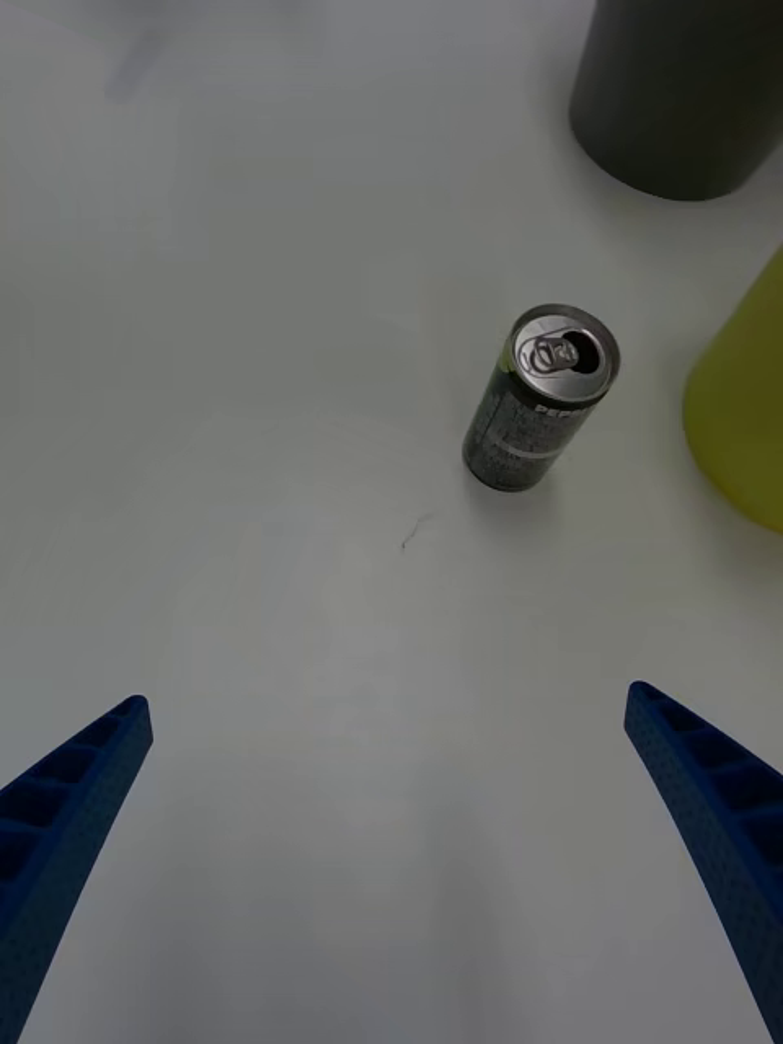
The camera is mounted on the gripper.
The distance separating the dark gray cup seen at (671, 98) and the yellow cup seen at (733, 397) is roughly 215 millimeters.
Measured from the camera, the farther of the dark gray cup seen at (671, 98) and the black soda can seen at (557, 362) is the dark gray cup.
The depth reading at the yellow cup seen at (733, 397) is 349 millimeters.
